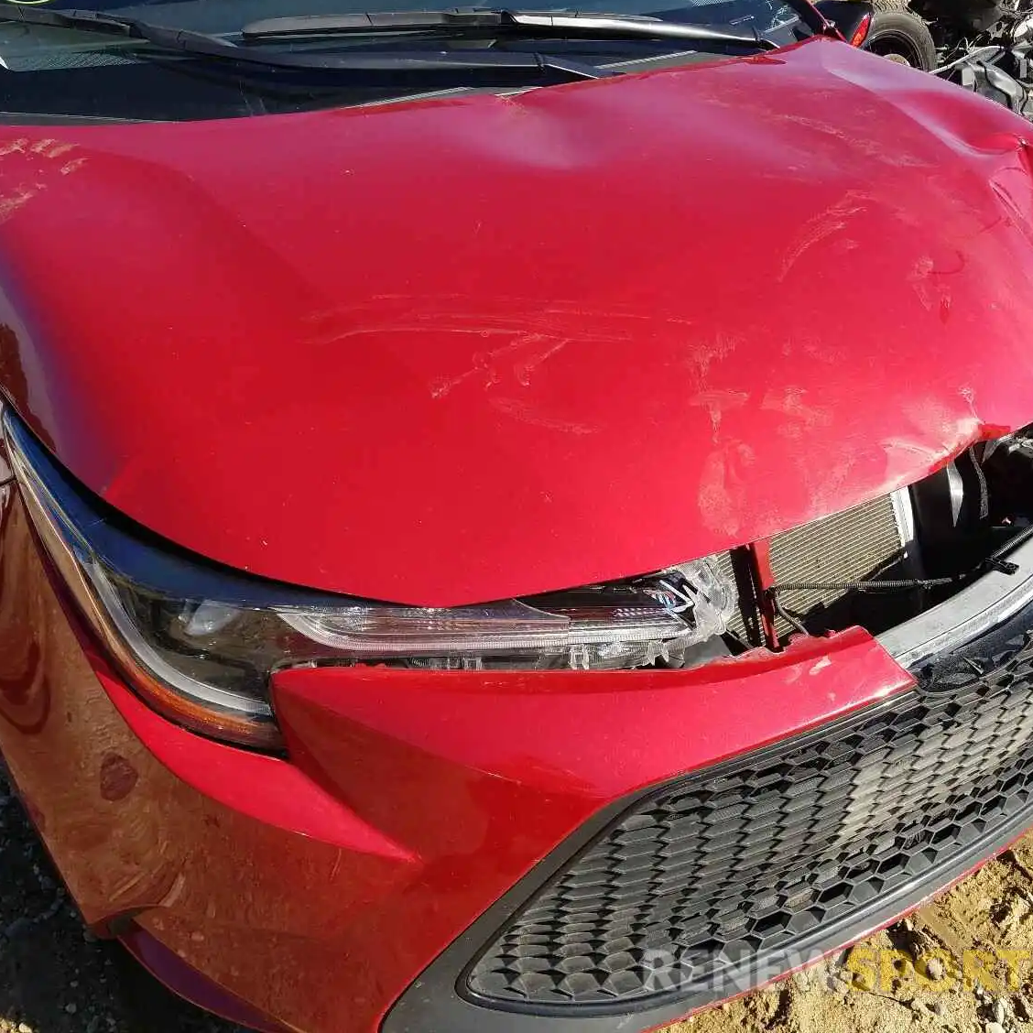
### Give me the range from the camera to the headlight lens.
142 cm

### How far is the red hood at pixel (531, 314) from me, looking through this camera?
159 cm

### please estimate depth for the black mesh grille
158 cm

